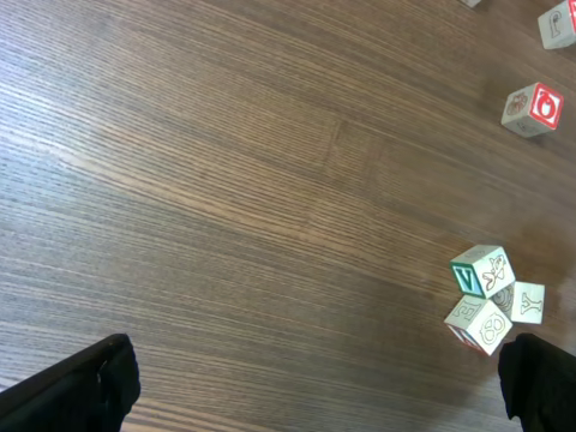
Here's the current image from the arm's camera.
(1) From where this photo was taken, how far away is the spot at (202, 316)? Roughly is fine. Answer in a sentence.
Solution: The distance from the camera to the spot at (202, 316) is 258mm.
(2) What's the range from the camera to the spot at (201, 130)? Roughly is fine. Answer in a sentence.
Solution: From the viewpoint of this photo, the spot at (201, 130) is 262mm away.
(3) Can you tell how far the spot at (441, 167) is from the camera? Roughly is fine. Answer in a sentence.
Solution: The spot at (441, 167) is at a depth of 300mm.
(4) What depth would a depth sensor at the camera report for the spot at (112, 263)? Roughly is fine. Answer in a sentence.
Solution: As far as I can tell, the spot at (112, 263) is 248mm from the camera.
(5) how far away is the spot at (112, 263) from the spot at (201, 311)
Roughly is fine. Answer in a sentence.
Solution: From the spot at (201, 311) to the spot at (112, 263) it is 61mm.
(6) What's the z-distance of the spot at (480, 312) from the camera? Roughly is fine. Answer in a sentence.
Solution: The depth of the spot at (480, 312) is 270mm.
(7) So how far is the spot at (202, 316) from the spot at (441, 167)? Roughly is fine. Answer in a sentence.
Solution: In the real scene, the spot at (202, 316) and the spot at (441, 167) are separated by 209mm, point to point.
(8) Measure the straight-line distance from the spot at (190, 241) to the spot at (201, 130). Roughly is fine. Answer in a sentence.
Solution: In the real scene, the spot at (190, 241) and the spot at (201, 130) are separated by 73mm, point to point.
